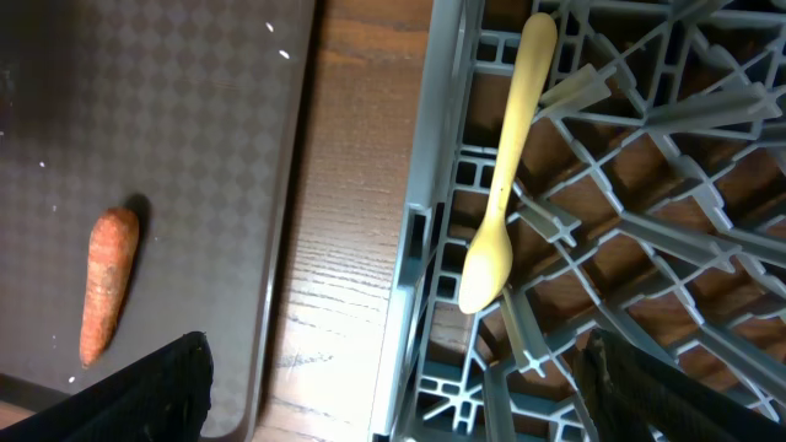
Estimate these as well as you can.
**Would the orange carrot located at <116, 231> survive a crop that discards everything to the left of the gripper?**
no

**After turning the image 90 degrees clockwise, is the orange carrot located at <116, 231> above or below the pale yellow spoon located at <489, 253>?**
above

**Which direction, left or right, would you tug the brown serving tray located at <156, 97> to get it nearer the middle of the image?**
right

